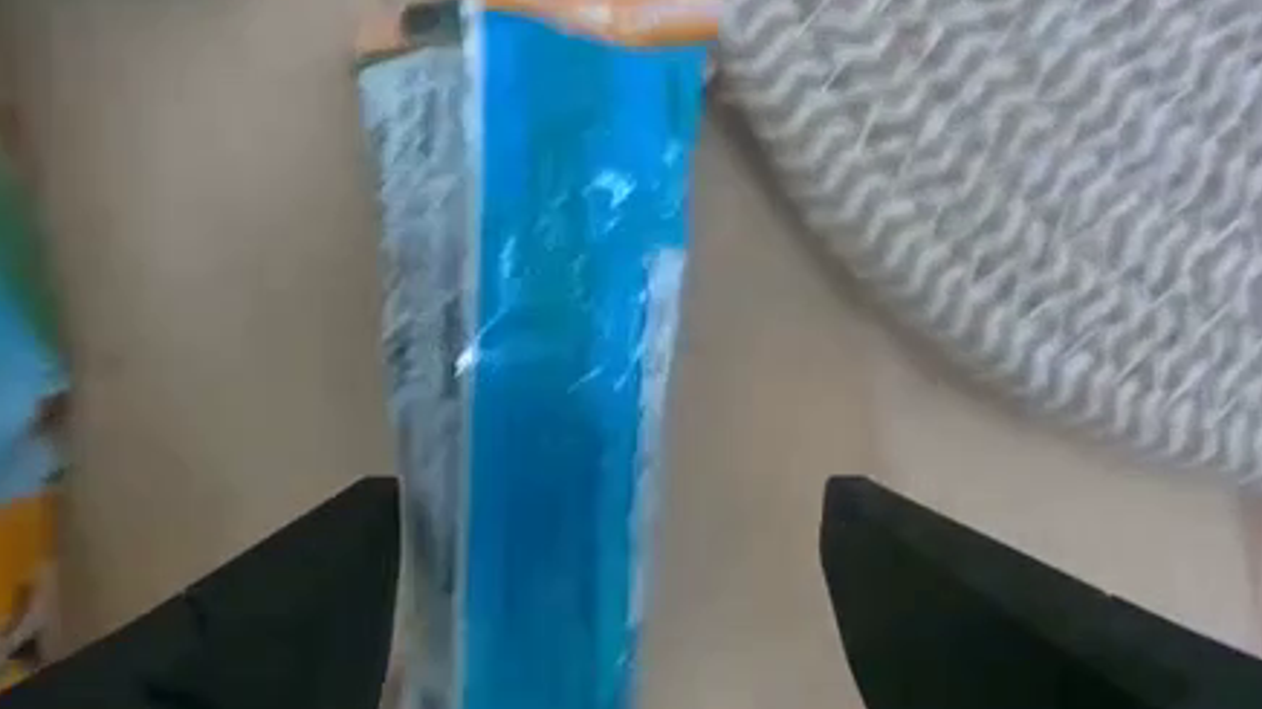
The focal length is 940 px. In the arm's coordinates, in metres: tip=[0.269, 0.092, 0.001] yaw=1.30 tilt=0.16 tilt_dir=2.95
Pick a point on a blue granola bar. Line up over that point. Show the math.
Blue granola bar: at (565, 377)
Where the gripper would land: (616, 514)
Gap right in the image: about -0.007 m
Gap up in the image: about 0.020 m
Image right, in the arm's axes = (cos(yaw), sin(yaw)) = (cos(1.30), sin(1.30)) = (0.267, 0.964)
Image up, in the arm's axes = (-sin(yaw), cos(yaw)) = (-0.964, 0.267)
Move = gap right * image right + gap up * image up = -0.007 * (0.267, 0.964) + 0.020 * (-0.964, 0.267) = (-0.021, -0.001) m
Target = tip + move = (0.269, 0.092) + (-0.021, -0.001) = (0.248, 0.091) m
Distance to move = sqrt((-0.021)^2 + (-0.001)^2) = 0.021 m
Already lined up (within 0.02 m)? 0.021 >= 0.02, so no
